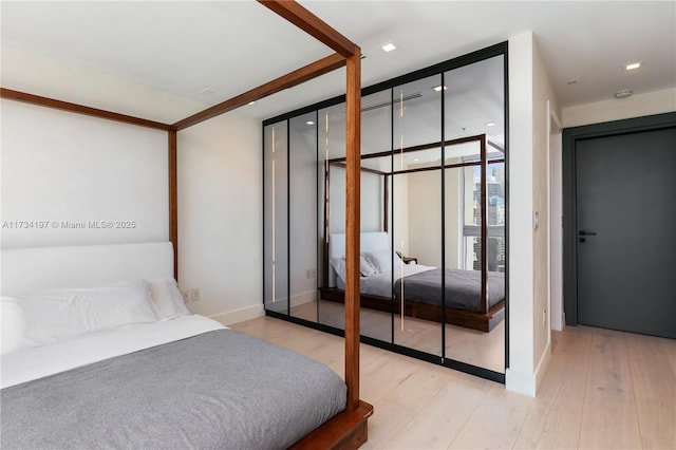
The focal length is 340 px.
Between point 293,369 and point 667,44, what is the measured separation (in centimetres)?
320

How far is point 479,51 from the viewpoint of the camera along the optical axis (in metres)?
2.41

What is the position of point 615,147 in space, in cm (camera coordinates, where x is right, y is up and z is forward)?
(289, 81, 351)

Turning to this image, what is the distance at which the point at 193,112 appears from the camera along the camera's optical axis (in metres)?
3.45

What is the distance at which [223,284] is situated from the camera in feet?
12.1

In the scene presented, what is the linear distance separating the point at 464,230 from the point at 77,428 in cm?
244

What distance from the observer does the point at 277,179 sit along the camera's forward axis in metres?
3.93

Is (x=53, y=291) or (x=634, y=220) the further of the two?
(x=634, y=220)

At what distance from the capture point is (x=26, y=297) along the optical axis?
6.69 feet

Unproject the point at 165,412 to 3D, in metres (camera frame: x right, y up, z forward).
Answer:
(-0.64, -0.69, 1.24)

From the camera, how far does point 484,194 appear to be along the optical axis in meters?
2.46

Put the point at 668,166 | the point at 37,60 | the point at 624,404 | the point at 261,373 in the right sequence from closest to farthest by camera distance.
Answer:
the point at 261,373
the point at 624,404
the point at 37,60
the point at 668,166

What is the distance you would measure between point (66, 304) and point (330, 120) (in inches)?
103

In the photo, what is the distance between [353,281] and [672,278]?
3491 millimetres

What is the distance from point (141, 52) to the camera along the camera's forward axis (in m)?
2.45

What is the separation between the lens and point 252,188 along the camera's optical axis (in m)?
4.01

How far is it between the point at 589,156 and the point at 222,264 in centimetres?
417

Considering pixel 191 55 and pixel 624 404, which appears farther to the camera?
pixel 191 55

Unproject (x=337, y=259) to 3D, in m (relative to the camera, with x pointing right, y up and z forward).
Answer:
(-0.01, -0.35, 3.45)

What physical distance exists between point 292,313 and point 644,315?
143 inches

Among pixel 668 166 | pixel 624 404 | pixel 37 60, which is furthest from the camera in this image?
pixel 668 166

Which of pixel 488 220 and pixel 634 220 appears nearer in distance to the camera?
pixel 488 220

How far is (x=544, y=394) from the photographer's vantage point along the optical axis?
87.7 inches
